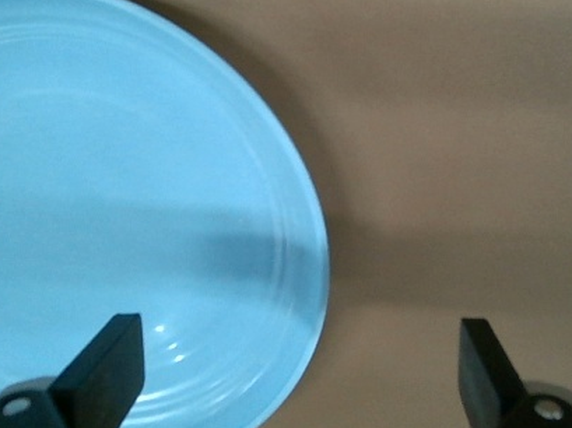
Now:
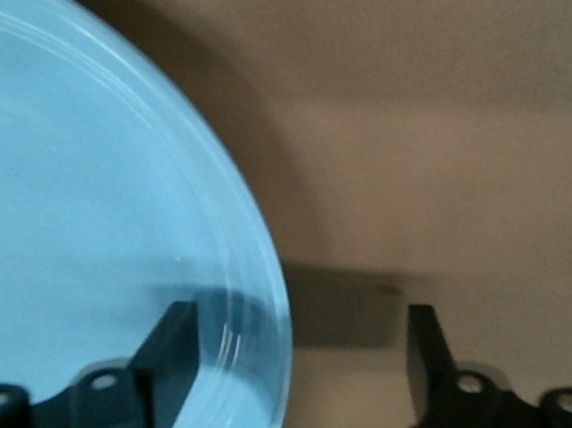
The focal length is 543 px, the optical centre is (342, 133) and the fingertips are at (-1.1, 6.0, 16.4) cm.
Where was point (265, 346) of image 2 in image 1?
[308, 282]
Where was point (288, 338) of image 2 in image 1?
[327, 274]
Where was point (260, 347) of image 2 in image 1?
[305, 284]
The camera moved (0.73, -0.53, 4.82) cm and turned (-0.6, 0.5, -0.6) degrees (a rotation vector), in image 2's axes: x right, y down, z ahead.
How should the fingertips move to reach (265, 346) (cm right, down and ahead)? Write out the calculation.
Same point in image 1: (308, 282)
Lens distortion: small
Without the rotation = (308, 282) rotated by (0.6, -0.5, 0.6) degrees = (302, 276)
Disparity in y = 276 - 346 = -70 px
Pixels from centre = 276 - 133 = 143 px
Depth = (focal length * move down - pixels from centre * move ahead) / disparity = (543 * (-0.53) - 143 * 4.82) / (-70) = (-287.79 - 689.26) / (-70) = -977.05 / (-70) = 14.0 cm
Right of the camera = (x - centre x) * depth / focal length = (265 - 342) * 14.0 / 543 = -2.0 cm
Down from the camera = (y - centre y) * depth / focal length = (346 - 133) * 14.0 / 543 = 5.5 cm
From the fingertips = (right, down, depth) - fingertips = (-2.0, 5.5, 14.0) - (-1.1, 6.0, 16.4) = (-0.9, -0.5, -2.4) cm
Between the fingers? yes
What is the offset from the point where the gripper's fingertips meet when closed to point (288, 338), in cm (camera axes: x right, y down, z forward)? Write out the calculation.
Same point in image 1: (327, 274)
Lens distortion: small
Without the rotation = (327, 274) rotated by (0.6, -0.5, 0.6) degrees = (321, 268)
Disparity in y = 268 - 338 = -70 px
Pixels from centre = 268 - 133 = 135 px
Depth = (focal length * move down - pixels from centre * move ahead) / disparity = (543 * (-0.53) - 135 * 4.82) / (-70) = (-287.79 - 650.7) / (-70) = -938.49 / (-70) = 13.4 cm
Right of the camera = (x - centre x) * depth / focal length = (288 - 342) * 13.4 / 543 = -1.3 cm
Down from the camera = (y - centre y) * depth / focal length = (338 - 133) * 13.4 / 543 = 5.1 cm
From the fingertips = (right, down, depth) - fingertips = (-1.3, 5.1, 13.4) - (-1.1, 6.0, 16.4) = (-0.2, -0.9, -3.0) cm
Between the fingers? maybe
